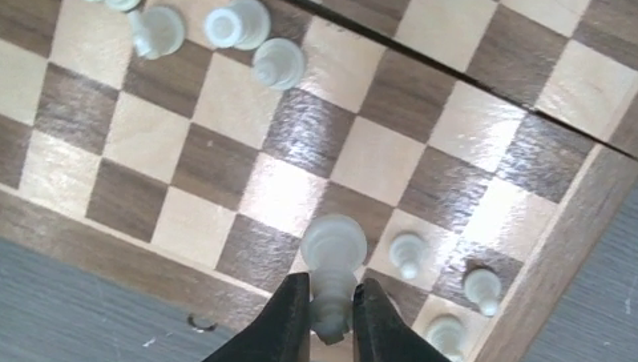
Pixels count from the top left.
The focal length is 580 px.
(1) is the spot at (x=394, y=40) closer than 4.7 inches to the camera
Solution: no
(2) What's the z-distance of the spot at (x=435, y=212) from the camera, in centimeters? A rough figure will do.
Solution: ~24 centimeters
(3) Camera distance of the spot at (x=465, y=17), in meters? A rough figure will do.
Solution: ~0.22 meters
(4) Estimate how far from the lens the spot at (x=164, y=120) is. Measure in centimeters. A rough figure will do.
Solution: ~24 centimeters
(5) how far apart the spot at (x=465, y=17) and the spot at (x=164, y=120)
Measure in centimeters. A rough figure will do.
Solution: ~13 centimeters
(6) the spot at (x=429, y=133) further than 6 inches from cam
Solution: yes
